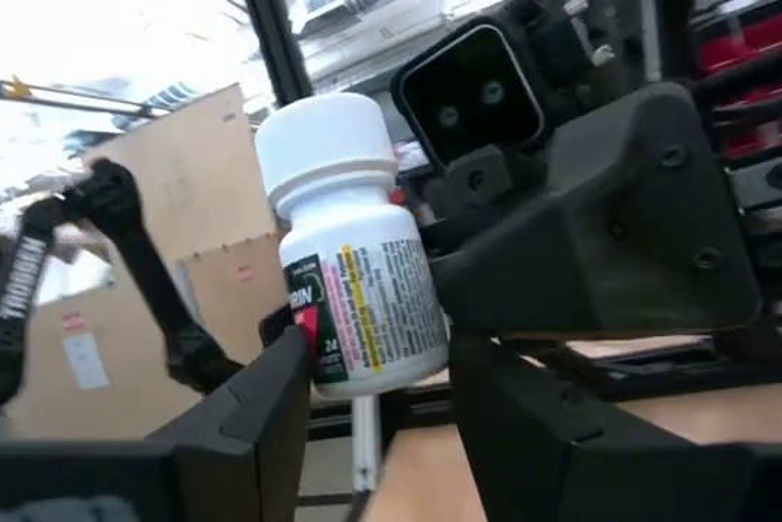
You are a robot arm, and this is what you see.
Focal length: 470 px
I need the width of the white bottle.

0.032 metres

The white bottle — depth?

0.102 metres

How long would the white bottle be if I held it up to a ruler?

0.069 metres

